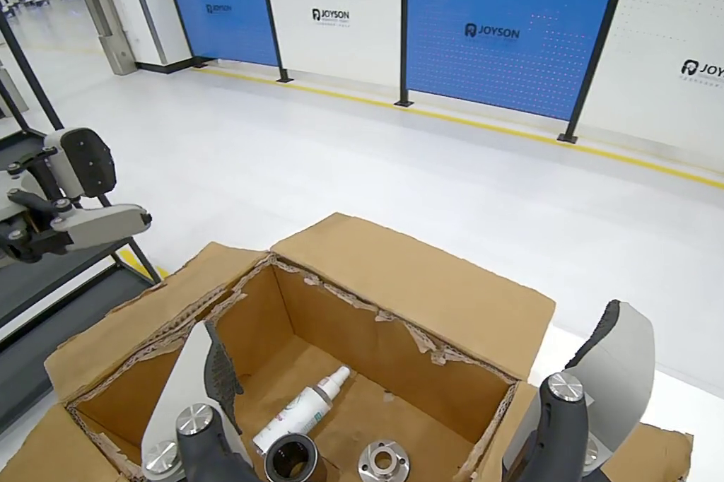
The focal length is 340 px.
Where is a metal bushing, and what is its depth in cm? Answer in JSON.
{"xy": [382, 461], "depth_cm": 38.4}
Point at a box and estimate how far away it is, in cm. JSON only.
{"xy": [439, 341], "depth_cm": 31.3}
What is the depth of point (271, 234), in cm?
174.2
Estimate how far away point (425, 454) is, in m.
0.389
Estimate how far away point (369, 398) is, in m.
0.434
